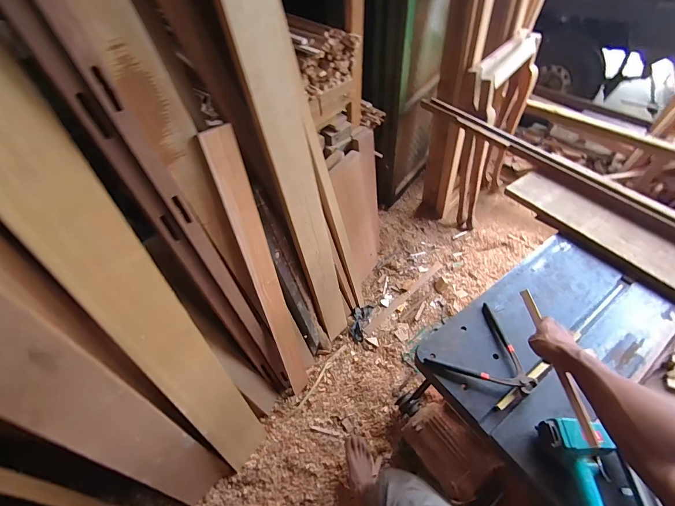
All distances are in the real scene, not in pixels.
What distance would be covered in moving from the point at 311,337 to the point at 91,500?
795 mm

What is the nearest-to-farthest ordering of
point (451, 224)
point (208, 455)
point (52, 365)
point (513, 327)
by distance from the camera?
point (52, 365)
point (513, 327)
point (208, 455)
point (451, 224)

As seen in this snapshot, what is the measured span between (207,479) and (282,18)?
1336 mm

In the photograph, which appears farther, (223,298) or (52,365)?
(223,298)

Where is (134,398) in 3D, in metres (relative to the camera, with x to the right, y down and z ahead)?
(-0.466, 0.335, 0.779)

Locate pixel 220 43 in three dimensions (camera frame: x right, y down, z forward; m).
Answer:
(-0.228, -0.410, 0.661)

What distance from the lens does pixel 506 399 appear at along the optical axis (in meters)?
0.70

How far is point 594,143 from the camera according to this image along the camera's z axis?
84.94 inches

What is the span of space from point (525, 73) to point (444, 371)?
1810mm

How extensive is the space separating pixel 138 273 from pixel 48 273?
14.6 cm

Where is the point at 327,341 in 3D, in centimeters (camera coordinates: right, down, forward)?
(-4.1, 38.6, 147.2)

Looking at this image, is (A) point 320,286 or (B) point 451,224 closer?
(A) point 320,286

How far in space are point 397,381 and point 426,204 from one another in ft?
4.08

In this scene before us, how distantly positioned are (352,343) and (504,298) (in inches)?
31.25

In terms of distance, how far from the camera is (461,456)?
106.4 cm

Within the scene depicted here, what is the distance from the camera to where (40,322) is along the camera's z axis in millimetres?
598

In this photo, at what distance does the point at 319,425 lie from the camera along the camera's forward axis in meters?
1.29

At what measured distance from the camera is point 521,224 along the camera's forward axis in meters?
2.23

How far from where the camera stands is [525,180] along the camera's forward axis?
111.3 centimetres

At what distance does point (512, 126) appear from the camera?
6.863 feet

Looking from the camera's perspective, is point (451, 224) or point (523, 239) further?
point (451, 224)

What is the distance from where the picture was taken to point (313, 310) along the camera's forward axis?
1.29 meters

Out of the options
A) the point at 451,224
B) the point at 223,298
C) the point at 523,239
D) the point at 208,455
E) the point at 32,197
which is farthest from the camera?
the point at 451,224
